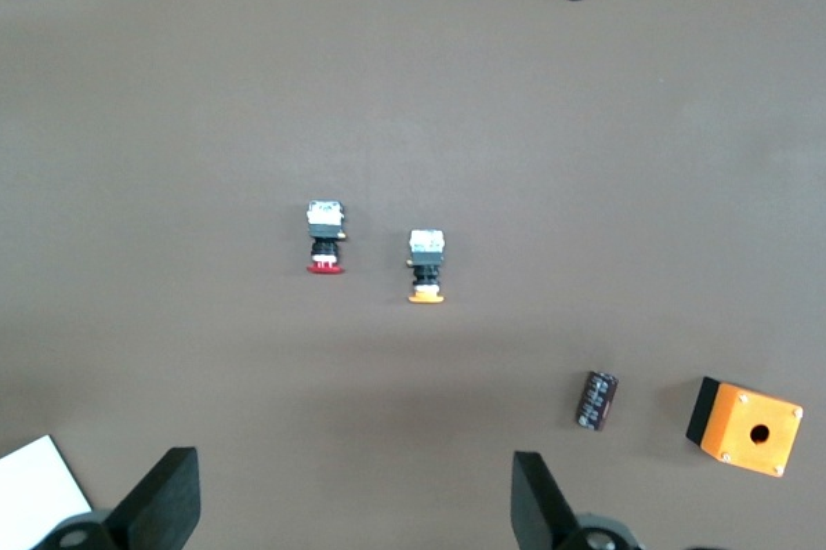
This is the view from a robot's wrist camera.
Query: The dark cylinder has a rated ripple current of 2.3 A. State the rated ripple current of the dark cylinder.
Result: 2.3 A
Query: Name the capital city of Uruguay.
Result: Montevideo
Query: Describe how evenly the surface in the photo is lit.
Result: The lighting is soft and fairly even, with only faint, blurry shadows on the surface.
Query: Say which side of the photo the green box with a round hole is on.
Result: The box with a round hole is on the right side, but it's orange and black rather than green.
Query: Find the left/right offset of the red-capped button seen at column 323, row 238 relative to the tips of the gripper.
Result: Left by 6.4cm
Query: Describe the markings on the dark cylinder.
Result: Small pale printed lettering
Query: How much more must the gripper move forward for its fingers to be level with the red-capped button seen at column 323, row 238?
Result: 43.3cm
